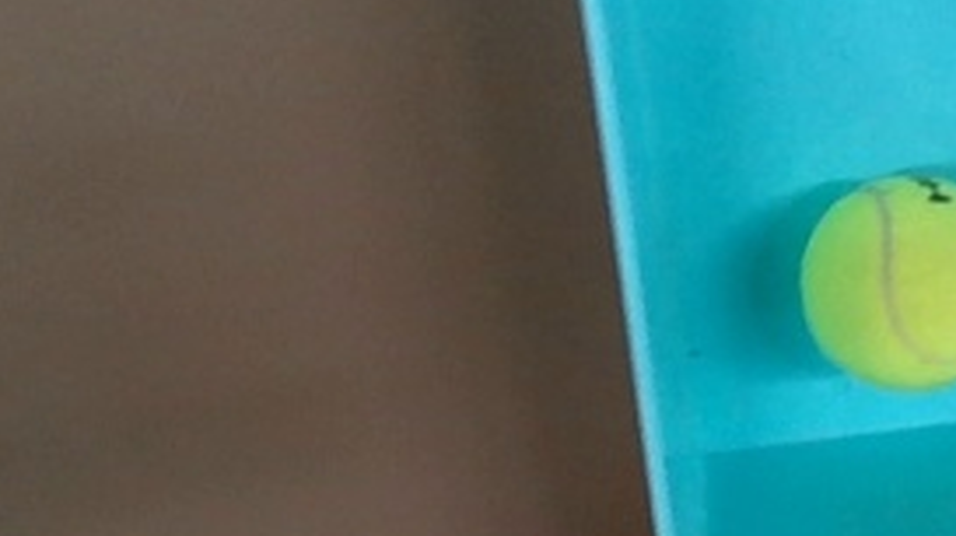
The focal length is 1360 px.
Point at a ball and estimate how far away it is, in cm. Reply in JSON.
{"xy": [908, 278], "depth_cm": 39.3}
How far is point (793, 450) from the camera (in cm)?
47.1
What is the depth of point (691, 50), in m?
0.429
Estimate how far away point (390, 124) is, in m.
0.431
